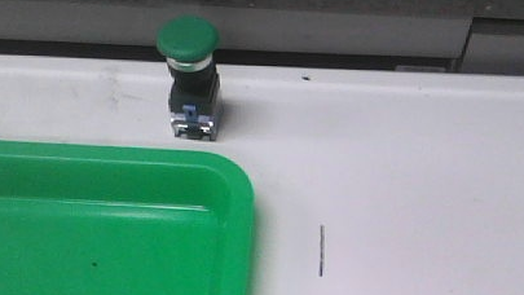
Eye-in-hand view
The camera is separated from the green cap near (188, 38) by 38.8 centimetres.
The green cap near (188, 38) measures 3.5 centimetres across.
